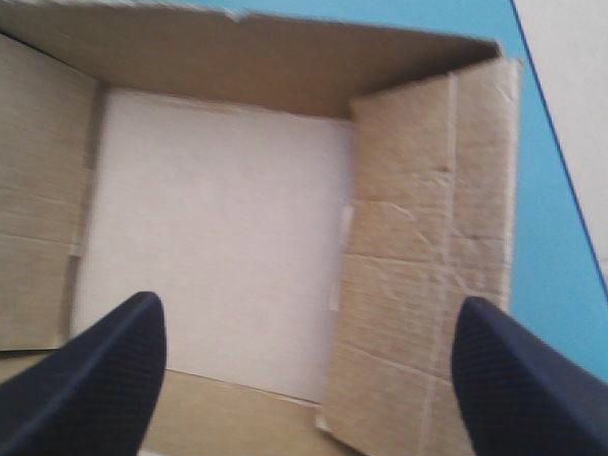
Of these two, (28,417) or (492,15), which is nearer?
(28,417)

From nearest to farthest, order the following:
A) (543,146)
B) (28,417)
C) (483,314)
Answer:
(28,417) → (483,314) → (543,146)

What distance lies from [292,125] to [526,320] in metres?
0.19

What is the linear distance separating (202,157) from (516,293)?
0.709 ft

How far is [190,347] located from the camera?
33.0 centimetres

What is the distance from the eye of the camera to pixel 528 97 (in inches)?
12.24

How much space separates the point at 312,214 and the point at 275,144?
0.05m

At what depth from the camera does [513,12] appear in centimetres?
32.0

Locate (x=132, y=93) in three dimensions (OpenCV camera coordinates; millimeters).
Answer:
(-122, -96, 356)

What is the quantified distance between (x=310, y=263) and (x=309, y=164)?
0.07m

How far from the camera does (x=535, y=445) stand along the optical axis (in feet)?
0.28

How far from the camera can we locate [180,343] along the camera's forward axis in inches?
13.05

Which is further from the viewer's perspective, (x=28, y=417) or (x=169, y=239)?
(x=169, y=239)

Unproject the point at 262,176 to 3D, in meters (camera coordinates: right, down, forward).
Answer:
(-0.028, -0.034, 0.335)

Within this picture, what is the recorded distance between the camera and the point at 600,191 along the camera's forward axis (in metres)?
0.30

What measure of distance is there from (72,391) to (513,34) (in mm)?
327

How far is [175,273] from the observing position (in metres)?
0.34

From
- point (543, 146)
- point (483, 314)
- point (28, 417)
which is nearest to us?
point (28, 417)

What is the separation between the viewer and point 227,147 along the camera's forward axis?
341 mm

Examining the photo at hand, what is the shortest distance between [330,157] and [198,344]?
14.7 cm

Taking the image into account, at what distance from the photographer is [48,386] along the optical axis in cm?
8.0

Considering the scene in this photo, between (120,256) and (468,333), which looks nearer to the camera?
(468,333)

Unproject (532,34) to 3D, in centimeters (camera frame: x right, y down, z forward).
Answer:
(14.6, -12.4, 31.8)
